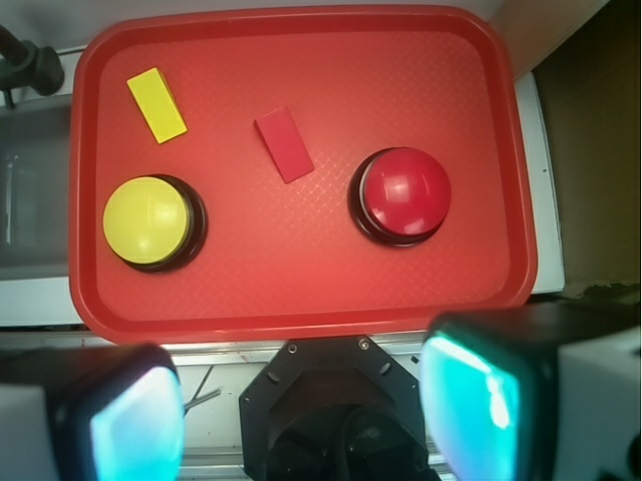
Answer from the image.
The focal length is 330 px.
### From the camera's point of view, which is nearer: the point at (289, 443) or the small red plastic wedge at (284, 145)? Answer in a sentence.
In the depth comparison of the point at (289, 443) and the small red plastic wedge at (284, 145), the closer one is the point at (289, 443).

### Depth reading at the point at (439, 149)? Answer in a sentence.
The range from the camera to the point at (439, 149) is 31.0 cm.

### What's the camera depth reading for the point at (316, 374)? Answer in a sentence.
Along the camera's viewing axis, the point at (316, 374) is 26.4 cm out.

